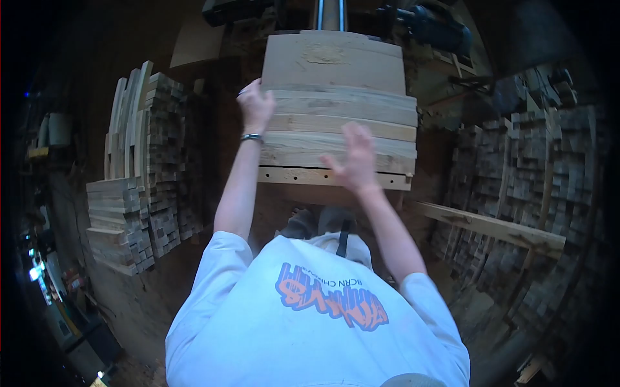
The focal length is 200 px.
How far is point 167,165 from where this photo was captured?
812 millimetres

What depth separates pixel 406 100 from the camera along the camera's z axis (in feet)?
1.545

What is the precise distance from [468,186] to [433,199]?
324 mm

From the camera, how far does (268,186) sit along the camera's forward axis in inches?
50.56

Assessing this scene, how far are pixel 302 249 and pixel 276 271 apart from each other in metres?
0.122

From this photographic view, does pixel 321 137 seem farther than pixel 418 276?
Yes

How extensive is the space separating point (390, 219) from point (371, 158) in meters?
0.142

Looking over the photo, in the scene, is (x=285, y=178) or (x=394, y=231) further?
(x=285, y=178)

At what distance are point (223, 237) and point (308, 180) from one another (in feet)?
0.881

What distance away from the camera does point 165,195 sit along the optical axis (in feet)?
2.699

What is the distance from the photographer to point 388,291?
331mm

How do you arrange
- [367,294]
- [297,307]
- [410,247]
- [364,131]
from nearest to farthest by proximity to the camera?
1. [297,307]
2. [367,294]
3. [410,247]
4. [364,131]

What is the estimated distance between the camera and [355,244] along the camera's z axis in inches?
21.54

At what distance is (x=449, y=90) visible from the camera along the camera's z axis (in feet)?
3.922

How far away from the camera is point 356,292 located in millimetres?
300

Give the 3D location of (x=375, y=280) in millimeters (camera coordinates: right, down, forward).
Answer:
(120, 167, 351)

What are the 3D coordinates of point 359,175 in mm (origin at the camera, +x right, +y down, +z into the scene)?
(98, -44, 423)

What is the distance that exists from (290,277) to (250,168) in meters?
0.216

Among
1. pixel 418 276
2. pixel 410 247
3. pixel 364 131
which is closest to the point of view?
pixel 418 276

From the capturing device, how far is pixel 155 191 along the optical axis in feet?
2.361

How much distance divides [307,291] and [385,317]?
0.418 feet

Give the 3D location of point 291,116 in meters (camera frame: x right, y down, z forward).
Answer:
(-0.061, -0.209, 0.490)
